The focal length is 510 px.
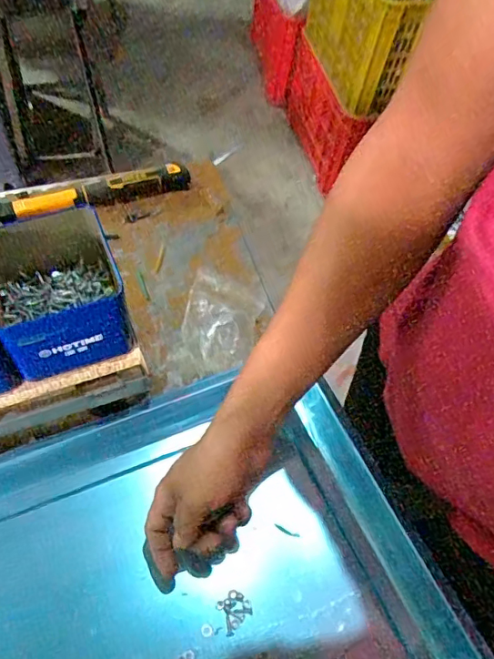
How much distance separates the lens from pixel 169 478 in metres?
0.429

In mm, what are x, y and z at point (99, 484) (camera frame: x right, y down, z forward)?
(-153, 160, 505)

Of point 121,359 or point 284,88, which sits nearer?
point 121,359

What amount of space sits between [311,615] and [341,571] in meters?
0.054

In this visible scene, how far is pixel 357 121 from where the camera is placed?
1.693 metres

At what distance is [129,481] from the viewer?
1.685 ft

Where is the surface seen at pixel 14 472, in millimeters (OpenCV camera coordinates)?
(-227, 139, 467)

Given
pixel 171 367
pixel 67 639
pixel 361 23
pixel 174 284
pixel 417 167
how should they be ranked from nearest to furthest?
pixel 417 167, pixel 67 639, pixel 171 367, pixel 174 284, pixel 361 23

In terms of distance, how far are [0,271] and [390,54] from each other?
4.483ft

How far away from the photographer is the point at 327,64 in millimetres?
1739

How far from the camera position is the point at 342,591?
1.635 ft

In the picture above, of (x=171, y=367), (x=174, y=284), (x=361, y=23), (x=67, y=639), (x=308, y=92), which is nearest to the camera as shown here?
(x=67, y=639)

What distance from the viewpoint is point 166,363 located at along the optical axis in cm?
58.3

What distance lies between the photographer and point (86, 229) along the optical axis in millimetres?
494

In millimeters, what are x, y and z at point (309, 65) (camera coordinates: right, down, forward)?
(195, -866, 1832)

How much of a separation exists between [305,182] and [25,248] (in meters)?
1.644

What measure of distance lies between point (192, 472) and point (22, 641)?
251 millimetres

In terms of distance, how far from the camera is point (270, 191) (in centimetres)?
194.0

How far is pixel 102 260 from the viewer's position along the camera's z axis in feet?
1.670

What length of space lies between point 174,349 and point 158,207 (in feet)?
0.769

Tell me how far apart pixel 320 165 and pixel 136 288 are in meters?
1.281

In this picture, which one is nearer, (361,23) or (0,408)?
(0,408)

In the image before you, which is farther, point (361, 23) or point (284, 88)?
point (284, 88)
